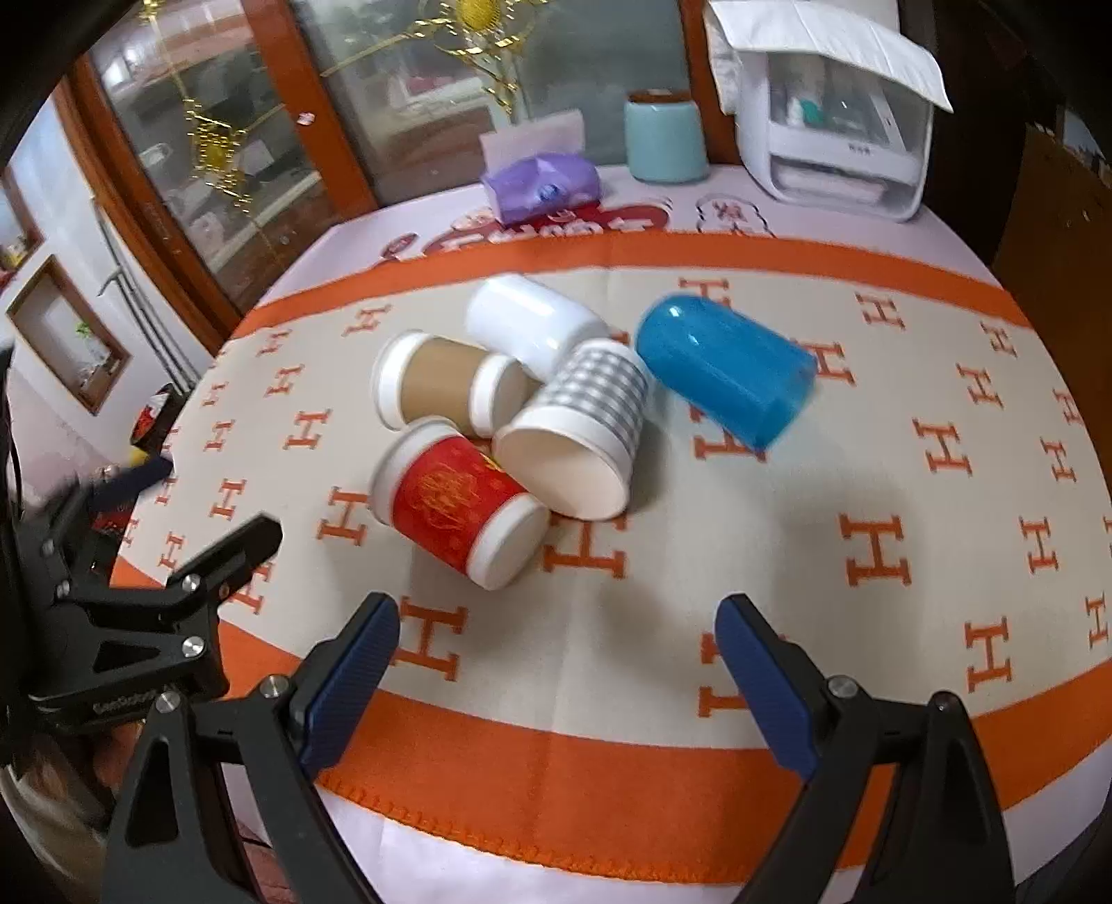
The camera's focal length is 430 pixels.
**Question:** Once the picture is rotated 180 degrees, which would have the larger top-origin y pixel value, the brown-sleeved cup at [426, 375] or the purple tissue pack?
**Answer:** The purple tissue pack

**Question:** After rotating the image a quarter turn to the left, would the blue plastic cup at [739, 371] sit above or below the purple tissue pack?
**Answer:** Above

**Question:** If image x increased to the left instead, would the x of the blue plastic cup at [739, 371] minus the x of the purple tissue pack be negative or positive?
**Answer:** Negative

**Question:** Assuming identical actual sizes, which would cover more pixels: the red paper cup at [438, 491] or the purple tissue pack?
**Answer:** The red paper cup

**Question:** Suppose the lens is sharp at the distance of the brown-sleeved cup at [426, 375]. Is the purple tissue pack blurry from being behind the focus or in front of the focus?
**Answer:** Behind the focus

